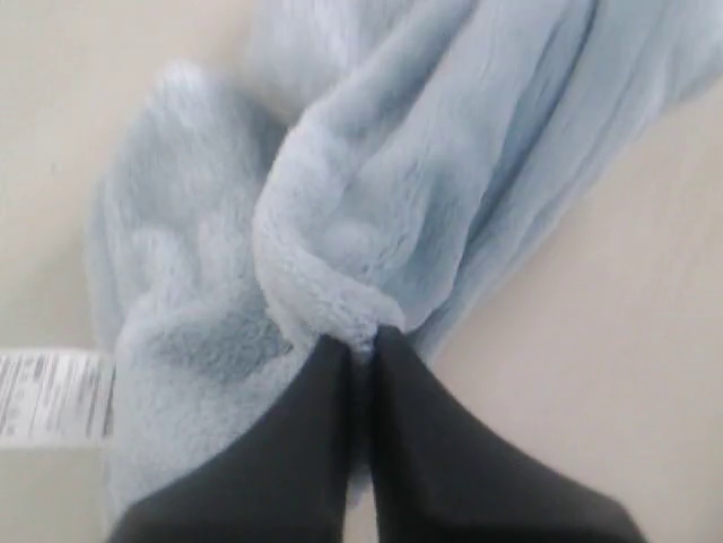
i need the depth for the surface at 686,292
11 in

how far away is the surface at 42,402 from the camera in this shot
9 in

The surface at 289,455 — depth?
3 in

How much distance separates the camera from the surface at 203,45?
11 in

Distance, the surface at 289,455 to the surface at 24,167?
10 in

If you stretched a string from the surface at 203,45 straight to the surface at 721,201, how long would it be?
11 in

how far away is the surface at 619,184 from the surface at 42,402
11 in

